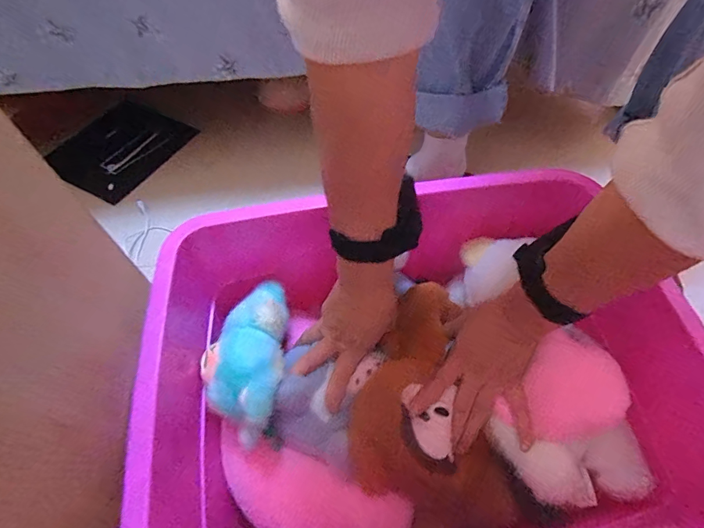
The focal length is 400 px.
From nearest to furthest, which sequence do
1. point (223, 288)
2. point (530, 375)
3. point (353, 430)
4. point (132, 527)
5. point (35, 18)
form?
point (132, 527), point (353, 430), point (530, 375), point (223, 288), point (35, 18)

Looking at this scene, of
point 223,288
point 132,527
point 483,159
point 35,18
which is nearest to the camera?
point 132,527

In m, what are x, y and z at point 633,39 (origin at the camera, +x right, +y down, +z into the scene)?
(0.471, -0.375, 0.678)

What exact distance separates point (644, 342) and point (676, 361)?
0.109 feet

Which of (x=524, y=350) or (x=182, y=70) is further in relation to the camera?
(x=182, y=70)

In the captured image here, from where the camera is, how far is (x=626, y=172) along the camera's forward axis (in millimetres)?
261

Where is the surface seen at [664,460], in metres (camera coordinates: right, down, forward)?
(0.298, 0.188, 0.386)

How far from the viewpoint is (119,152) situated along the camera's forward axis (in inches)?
34.73

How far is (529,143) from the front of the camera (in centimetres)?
89.9

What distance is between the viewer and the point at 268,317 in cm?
42.4

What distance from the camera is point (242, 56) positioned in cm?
66.5

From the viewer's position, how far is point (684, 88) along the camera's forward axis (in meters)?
0.23

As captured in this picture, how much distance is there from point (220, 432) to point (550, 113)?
0.89 m

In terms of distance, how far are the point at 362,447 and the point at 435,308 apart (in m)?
0.18

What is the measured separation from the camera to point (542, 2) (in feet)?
2.01

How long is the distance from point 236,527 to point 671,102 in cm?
52.7

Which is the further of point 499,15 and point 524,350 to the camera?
point 499,15

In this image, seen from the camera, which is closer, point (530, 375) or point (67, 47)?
point (530, 375)

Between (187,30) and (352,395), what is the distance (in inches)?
23.52

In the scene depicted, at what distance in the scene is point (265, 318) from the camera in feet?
1.39

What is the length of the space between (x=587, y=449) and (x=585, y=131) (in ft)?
2.27

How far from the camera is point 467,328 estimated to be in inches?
17.65

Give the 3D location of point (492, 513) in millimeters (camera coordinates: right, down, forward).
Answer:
(144, 255, 413)
